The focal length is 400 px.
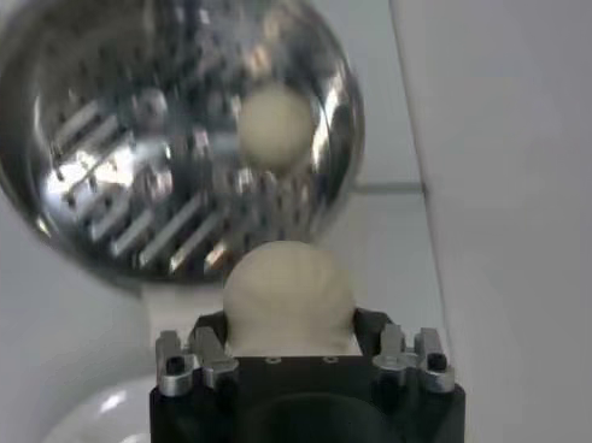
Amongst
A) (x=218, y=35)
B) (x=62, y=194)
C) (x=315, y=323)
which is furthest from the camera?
(x=218, y=35)

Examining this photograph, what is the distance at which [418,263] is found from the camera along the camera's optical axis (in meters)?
0.557

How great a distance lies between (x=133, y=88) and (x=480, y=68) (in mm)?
389

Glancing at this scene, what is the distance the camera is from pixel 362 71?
0.616 metres

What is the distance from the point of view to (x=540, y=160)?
1.312ft

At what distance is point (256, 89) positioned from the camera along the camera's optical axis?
15.77 inches

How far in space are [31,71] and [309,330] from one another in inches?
12.75

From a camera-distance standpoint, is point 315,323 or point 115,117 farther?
point 115,117

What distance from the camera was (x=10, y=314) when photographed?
431mm

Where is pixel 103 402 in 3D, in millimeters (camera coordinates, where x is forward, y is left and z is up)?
(407, 206, -194)

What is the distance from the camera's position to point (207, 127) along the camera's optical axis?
382mm

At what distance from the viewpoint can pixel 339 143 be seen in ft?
1.159

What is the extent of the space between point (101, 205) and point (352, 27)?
1.604 feet

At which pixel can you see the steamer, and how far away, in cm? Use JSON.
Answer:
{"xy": [169, 134], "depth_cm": 37.3}

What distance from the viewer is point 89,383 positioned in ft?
1.408

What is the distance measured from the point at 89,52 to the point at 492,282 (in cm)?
49.5

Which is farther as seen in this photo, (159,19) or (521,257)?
(521,257)

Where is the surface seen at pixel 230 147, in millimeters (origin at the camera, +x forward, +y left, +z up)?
(383, 64, 71)
